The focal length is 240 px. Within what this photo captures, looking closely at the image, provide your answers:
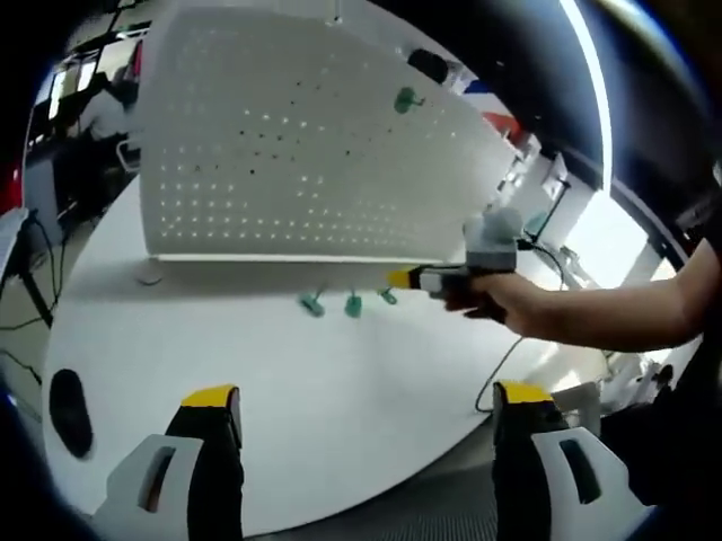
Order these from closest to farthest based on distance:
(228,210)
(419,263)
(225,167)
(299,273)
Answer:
(225,167) < (228,210) < (299,273) < (419,263)

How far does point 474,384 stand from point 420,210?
350mm

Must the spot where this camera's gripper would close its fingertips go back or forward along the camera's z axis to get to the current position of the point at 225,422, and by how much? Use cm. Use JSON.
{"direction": "back", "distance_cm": 5.8}

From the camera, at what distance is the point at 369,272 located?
48.3 cm

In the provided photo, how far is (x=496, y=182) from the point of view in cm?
51.7

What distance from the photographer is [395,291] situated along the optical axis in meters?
0.468

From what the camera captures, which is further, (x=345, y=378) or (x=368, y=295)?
(x=368, y=295)

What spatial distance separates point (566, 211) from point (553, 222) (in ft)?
1.411

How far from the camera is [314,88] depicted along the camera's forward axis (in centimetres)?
22.9

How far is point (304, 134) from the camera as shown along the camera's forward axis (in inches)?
10.70

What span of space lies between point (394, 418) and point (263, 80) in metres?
0.444

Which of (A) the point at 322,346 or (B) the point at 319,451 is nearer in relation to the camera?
(B) the point at 319,451

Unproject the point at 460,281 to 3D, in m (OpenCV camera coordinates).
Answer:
(0.113, 0.006, 0.267)

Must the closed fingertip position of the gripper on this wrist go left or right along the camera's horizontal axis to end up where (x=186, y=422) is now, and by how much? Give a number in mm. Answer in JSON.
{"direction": "left", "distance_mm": 64}

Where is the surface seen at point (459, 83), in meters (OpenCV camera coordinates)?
(1.088, -2.195, 1.928)

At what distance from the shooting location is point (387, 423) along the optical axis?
0.829ft

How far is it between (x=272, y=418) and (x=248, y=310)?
0.499 ft

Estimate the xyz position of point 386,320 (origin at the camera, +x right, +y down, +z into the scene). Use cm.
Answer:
(3.6, 7.5, 39.5)

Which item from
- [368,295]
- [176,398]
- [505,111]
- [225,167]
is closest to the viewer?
[176,398]

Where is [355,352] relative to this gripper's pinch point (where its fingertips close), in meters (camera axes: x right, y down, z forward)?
(-0.010, 0.056, 0.199)

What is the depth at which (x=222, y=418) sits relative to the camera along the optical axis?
0.067 meters

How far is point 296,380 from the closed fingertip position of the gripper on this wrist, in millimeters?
169

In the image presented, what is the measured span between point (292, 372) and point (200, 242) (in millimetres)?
240

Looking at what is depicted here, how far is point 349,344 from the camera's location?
1.077ft

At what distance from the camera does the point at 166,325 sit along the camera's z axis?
0.222 metres

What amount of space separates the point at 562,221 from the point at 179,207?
5.671 metres

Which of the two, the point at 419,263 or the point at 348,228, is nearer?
the point at 348,228
